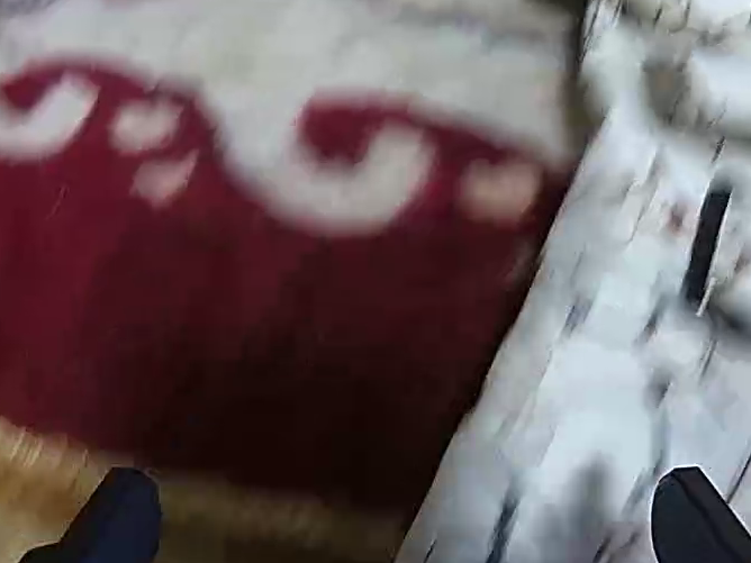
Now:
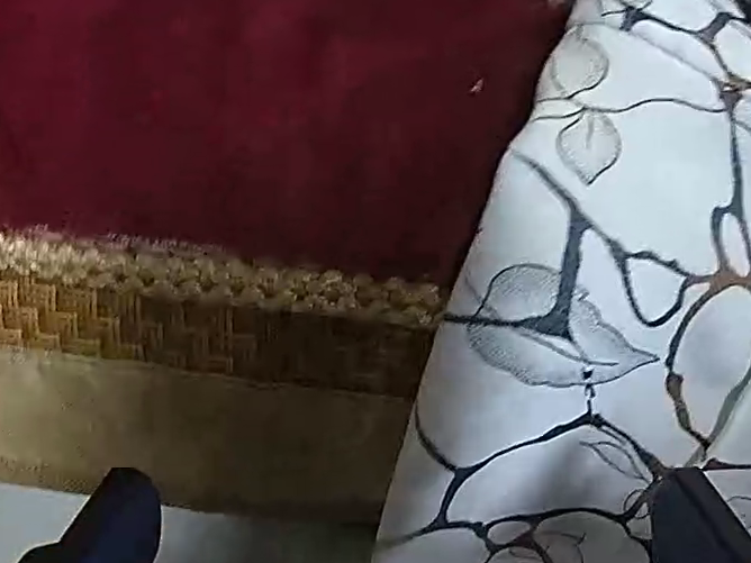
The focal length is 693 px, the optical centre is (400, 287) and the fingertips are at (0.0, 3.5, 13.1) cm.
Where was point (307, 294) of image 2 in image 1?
[285, 530]
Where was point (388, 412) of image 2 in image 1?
out of view
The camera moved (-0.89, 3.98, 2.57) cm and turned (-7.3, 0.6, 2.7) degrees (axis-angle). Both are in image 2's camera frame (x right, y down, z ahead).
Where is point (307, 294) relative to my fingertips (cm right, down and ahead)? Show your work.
In image 1: (285, 530)
Lens distortion: too large to triangulate
Depth ≈ 15.7 cm
Right of the camera = (x − centre x) × depth / focal length = (307 − 400) × 15.7 / 693 = -2.1 cm
Down from the camera = (y − centre y) × depth / focal length = (294 − 287) × 15.7 / 693 = 0.2 cm
Offset = (right, down, depth) − fingertips = (-2.1, 0.2, 15.7) − (0.0, 3.5, 13.1) = (-2.1, -3.3, 2.6) cm
Between the fingers? no
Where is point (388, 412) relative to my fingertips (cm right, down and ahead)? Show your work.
In image 1: out of view, so can't triangulate
Depth ≈ 17.7 cm
Right of the camera = (x − centre x) × depth / focal length = (388 − 400) × 17.7 / 693 = -0.3 cm
Down from the camera = (y − centre y) × depth / focal length = (412 − 287) × 17.7 / 693 = 3.2 cm
Offset = (right, down, depth) − fingertips = (-0.3, 3.2, 17.7) − (0.0, 3.5, 13.1) = (-0.3, -0.3, 4.6) cm
Between the fingers? no
